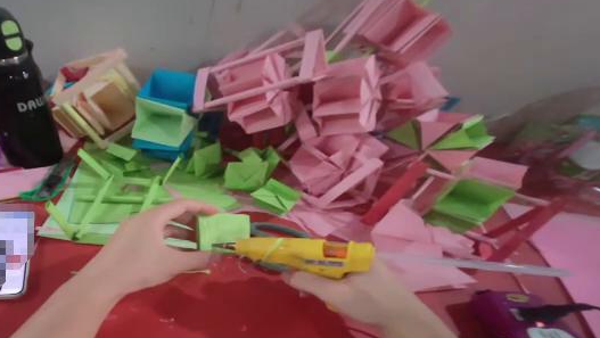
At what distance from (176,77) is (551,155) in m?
0.623

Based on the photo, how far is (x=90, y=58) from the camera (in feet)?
1.739

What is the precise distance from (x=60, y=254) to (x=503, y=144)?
80.6 cm

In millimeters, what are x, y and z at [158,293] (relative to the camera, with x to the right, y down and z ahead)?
(-127, 157, 315)

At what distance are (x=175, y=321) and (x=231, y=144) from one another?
0.418 metres

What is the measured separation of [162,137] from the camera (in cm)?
50.2

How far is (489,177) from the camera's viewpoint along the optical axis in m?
0.512

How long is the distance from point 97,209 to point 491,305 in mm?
438

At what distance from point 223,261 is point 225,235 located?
75mm

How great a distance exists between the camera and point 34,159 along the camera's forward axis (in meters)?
0.448

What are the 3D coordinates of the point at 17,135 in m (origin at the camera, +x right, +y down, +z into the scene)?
(-0.352, -0.076, 0.408)

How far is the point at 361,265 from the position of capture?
0.296m

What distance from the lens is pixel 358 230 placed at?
1.695ft

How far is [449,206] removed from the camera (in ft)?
1.693

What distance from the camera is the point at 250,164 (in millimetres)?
523

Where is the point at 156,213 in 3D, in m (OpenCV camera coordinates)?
(-0.112, 0.043, 0.285)

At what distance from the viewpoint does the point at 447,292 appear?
45.4 centimetres

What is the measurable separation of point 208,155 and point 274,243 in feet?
0.883
